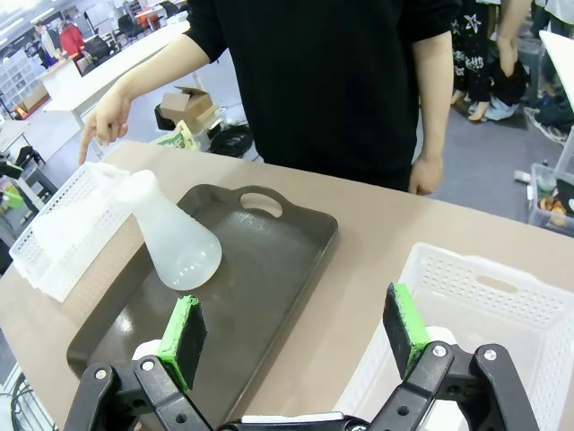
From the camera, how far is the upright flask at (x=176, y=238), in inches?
15.7 in.
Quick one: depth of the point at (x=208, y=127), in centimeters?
222.4 cm.
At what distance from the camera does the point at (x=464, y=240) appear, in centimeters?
41.5 cm.
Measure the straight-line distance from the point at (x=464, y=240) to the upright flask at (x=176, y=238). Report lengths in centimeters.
39.2 cm.
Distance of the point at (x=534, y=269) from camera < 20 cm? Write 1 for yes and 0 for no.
0
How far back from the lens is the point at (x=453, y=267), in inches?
13.1 in.
